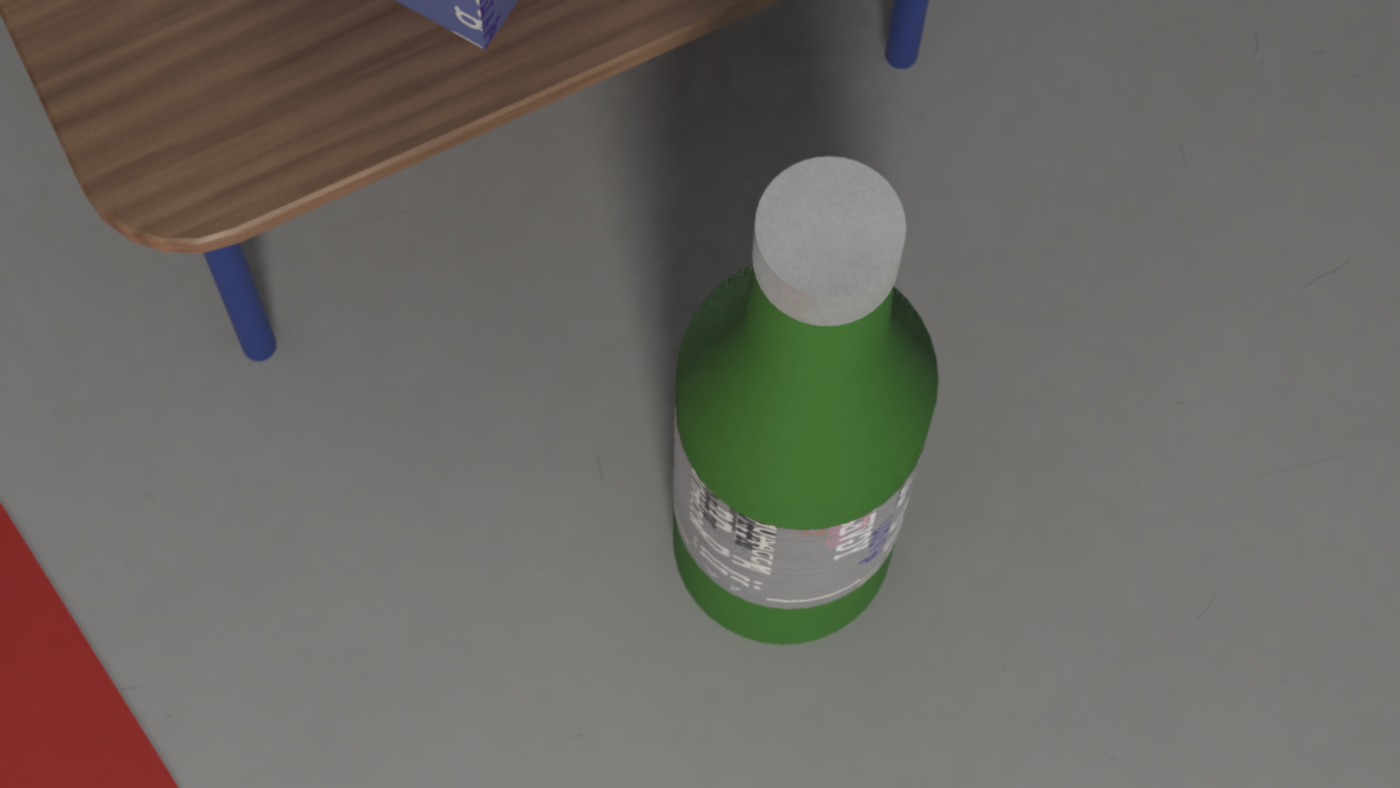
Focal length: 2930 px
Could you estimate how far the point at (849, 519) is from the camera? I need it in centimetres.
68.1
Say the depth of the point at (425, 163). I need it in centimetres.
83.4
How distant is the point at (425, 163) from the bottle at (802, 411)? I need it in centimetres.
23.4
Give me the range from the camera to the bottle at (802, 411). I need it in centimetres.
63.4
